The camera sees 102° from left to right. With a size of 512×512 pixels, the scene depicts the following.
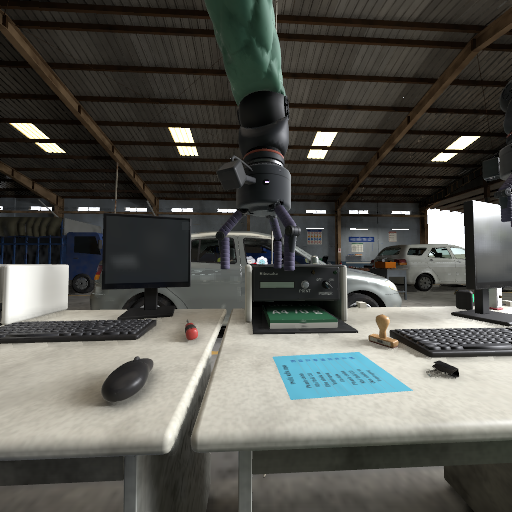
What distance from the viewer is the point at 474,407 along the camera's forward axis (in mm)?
302

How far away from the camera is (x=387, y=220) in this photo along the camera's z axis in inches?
556.38

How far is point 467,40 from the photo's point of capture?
18.465 ft

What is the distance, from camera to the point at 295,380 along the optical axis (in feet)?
1.215

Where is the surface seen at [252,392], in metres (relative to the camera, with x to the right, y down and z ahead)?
(-0.006, 0.225, 0.337)

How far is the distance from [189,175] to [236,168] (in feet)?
40.684

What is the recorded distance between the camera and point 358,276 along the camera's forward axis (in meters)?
2.513

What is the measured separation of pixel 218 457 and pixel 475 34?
10288mm

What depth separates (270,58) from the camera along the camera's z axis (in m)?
0.250

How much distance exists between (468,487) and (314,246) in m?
13.516

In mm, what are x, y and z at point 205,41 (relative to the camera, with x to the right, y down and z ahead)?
(-1381, -5865, 5596)

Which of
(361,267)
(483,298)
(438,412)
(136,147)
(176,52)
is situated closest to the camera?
(438,412)

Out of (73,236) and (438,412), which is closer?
(438,412)

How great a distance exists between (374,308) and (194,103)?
28.627ft

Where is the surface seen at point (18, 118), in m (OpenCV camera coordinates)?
(-9.008, -5.215, 7.762)

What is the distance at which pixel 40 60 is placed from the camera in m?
5.828

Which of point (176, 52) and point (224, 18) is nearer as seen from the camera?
point (224, 18)

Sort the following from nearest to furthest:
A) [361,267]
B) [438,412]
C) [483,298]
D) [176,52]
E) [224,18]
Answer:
[224,18] → [438,412] → [483,298] → [176,52] → [361,267]

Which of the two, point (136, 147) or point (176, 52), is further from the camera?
point (136, 147)

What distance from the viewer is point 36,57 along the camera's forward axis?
18.757 feet

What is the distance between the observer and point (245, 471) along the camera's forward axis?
293 millimetres

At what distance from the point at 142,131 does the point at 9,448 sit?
421.37 inches

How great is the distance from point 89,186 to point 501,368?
53.356ft
